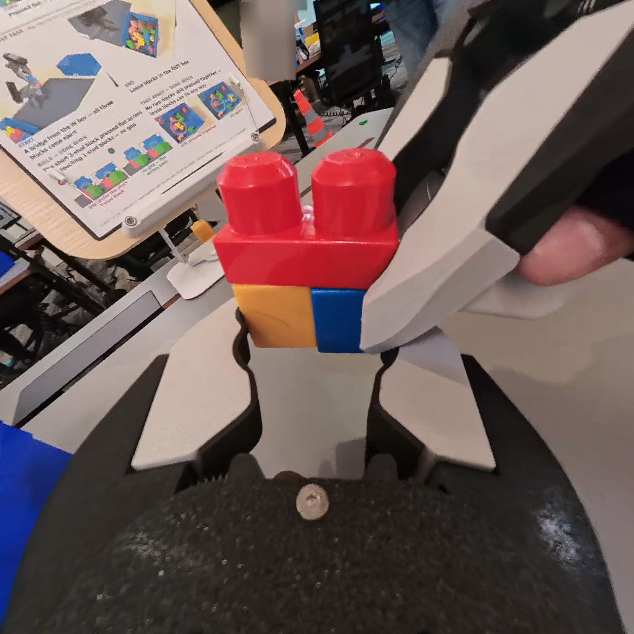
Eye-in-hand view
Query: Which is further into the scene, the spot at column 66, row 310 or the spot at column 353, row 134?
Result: spot at column 66, row 310
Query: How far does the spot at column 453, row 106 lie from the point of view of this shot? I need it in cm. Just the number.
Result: 8.7
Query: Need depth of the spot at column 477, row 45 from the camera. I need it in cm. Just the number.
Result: 8.1
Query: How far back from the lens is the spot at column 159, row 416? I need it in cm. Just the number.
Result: 6.9
